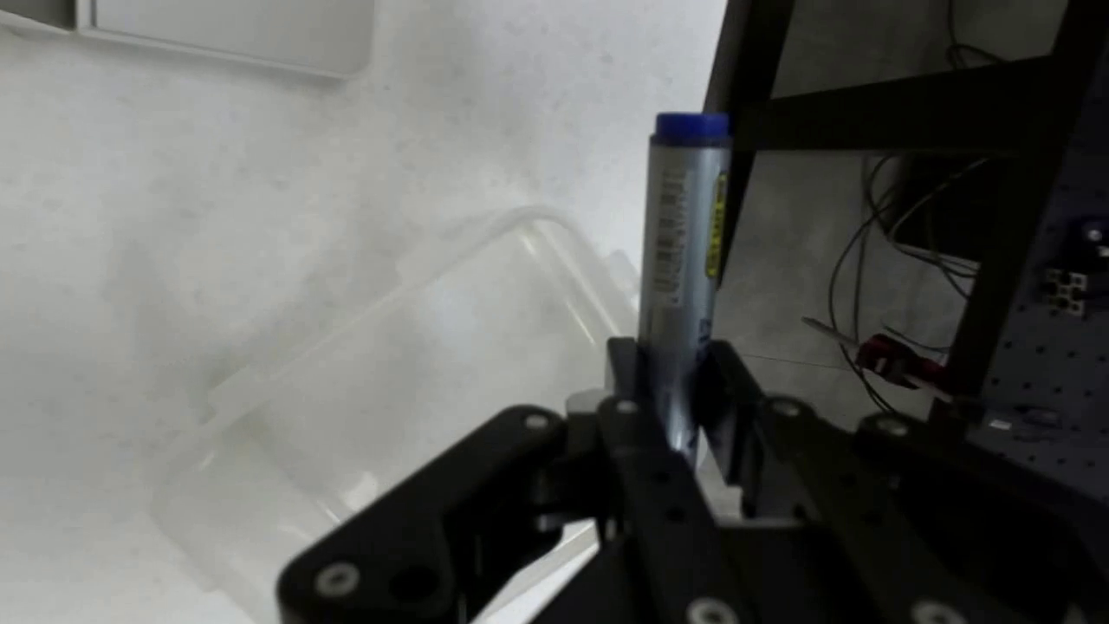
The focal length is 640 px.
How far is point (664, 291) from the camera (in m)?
0.15
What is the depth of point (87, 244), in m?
0.26
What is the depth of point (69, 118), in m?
0.24
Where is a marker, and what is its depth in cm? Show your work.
Location: (684, 224)
Opposite edges: (641, 282), (714, 288)
Apparent size = sqrt((714 - 641)^2 + (288 - 282)^2) = 73 px
Real size ≈ 1.7 cm
Distance from the camera = focal length * real size / apparent size = 640 * 1.7 / 73 = 14.9 cm
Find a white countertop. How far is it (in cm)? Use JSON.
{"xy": [129, 207], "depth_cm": 25.6}
